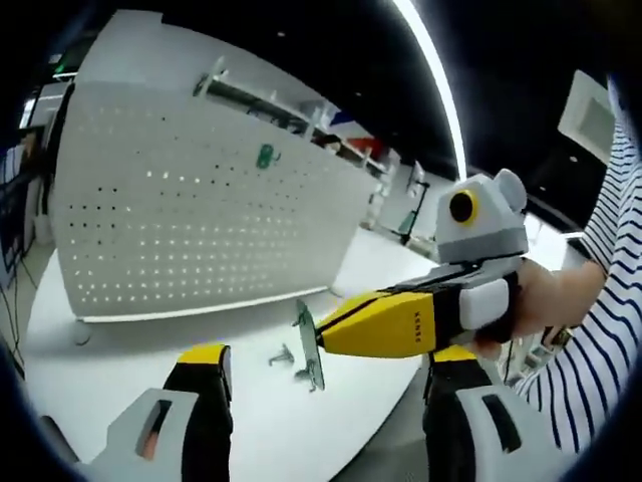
Determine the distance from the surface at x=190, y=233 to the surface at x=242, y=81.
Best guess: 286.4cm.
What's the camera depth reading for the surface at x=147, y=240?
Maybe 24.0cm.
Estimate the distance between the camera and the surface at x=266, y=182.
The surface at x=266, y=182 sits about 35.5cm away.
What is the Euclidean distance between the surface at x=306, y=129 and the surface at x=217, y=270?
approx 291.4cm
Determine the distance from the surface at x=226, y=171 to the surface at x=147, y=240.
The distance is about 16.4cm.
Depth to the surface at x=226, y=171, please.
I'd say 29.2cm.
Which of the two, the surface at x=217, y=270 or the surface at x=306, y=129, is further from the camera?
The surface at x=306, y=129 is farther.
